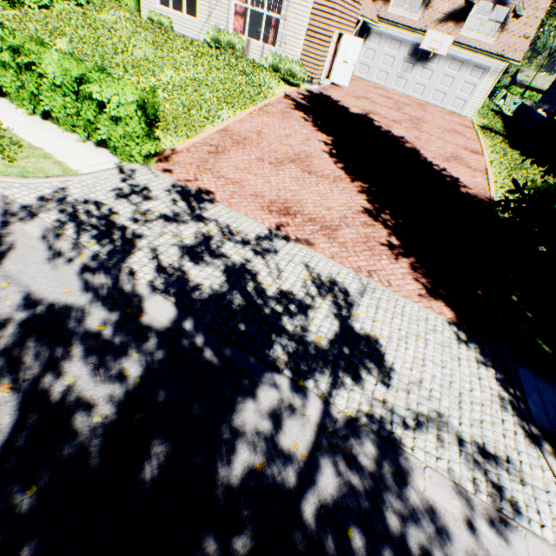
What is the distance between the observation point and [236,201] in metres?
7.58

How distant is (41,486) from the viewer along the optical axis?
9.37ft

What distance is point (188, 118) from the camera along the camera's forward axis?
33.1 feet

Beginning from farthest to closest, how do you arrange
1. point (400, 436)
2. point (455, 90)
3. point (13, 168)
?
point (455, 90)
point (13, 168)
point (400, 436)

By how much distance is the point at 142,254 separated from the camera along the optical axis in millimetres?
5371

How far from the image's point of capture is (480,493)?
149 inches

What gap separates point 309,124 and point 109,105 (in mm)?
7867

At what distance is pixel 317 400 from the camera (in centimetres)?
417

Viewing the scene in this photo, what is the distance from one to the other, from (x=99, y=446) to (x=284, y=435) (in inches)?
87.0

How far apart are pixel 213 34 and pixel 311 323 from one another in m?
17.1

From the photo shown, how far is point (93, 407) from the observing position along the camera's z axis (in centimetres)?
344

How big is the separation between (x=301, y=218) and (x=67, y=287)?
17.7ft

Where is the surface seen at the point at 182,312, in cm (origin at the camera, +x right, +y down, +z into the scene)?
(-162, 58, 468)

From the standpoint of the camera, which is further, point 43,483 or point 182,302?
point 182,302

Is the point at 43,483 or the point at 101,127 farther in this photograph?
the point at 101,127

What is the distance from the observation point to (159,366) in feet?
13.1

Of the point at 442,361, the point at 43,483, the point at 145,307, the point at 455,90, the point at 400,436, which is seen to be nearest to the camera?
the point at 43,483

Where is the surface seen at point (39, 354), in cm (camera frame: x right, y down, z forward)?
(-319, 102, 372)

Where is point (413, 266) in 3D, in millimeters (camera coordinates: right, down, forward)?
(3496, -302, 7148)

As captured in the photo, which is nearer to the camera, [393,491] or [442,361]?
[393,491]

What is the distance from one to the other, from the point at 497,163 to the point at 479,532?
594 inches

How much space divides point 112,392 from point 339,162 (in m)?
9.66

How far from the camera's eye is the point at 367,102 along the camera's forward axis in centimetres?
1595
